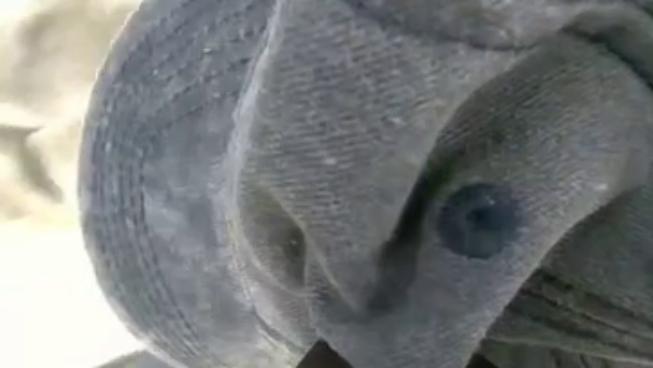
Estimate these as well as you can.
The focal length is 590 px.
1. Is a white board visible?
no
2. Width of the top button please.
11 mm
